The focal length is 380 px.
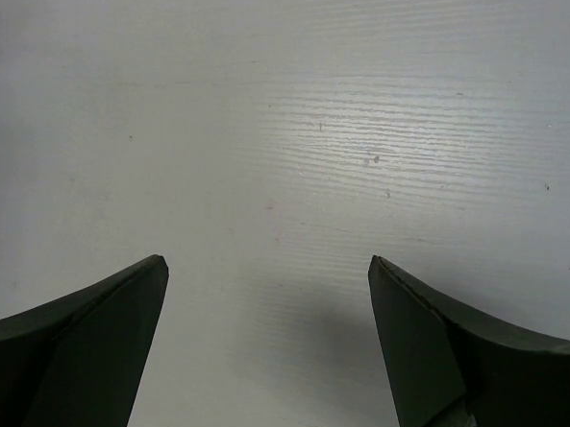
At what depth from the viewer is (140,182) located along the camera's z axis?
0.288 meters

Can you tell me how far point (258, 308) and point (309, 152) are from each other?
110mm

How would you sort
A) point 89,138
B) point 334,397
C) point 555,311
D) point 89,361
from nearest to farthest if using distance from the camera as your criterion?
point 89,361 → point 555,311 → point 334,397 → point 89,138

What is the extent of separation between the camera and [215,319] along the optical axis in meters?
0.268

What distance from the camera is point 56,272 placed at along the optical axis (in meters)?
0.322

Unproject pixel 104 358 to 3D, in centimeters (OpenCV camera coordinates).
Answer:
(-4.8, 3.8, 9.7)

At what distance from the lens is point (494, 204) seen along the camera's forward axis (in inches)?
8.11

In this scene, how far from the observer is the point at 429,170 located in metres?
0.217

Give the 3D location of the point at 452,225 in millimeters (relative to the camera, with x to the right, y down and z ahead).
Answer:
(95, 7, 213)

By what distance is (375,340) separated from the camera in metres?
0.229

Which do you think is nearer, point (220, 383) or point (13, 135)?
point (220, 383)

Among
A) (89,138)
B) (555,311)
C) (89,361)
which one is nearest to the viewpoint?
(89,361)

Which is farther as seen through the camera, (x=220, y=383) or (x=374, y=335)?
(x=220, y=383)

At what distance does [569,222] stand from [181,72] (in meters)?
0.260

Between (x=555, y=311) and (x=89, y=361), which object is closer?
(x=89, y=361)

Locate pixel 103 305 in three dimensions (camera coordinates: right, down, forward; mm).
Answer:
(-47, 24, 97)

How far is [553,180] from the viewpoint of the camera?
0.196m

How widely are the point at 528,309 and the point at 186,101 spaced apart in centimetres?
25.2

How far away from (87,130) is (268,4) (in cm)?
17.5

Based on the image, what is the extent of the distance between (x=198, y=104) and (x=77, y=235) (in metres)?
0.155

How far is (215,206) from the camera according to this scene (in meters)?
0.266

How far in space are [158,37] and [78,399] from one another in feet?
0.871

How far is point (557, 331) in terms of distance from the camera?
0.643 feet
